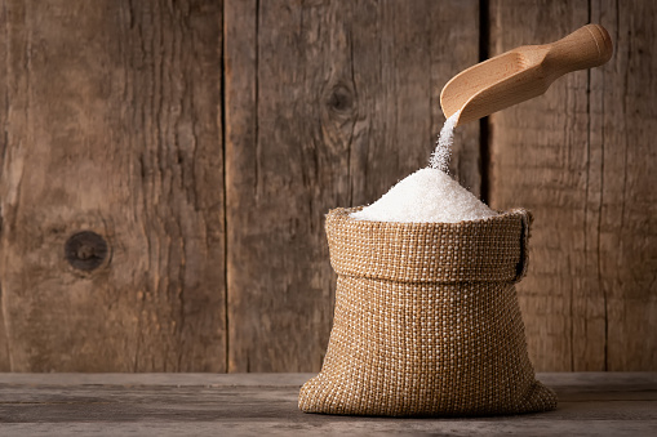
Let's figure out how wide the wooden scoop is.
a: 2.9 cm b: 5.8 cm c: 11.7 cm
a
I'd like to know the distance between the pile of sugar near [429, 194] and the wooden scoop near [523, 74].
a: 4.0 cm b: 8.7 cm
b
I'm trying to figure out if the pile of sugar near [429, 194] or the wood knot near [85, 250] is closer to the camera. Which?
a: the wood knot b: the pile of sugar
b
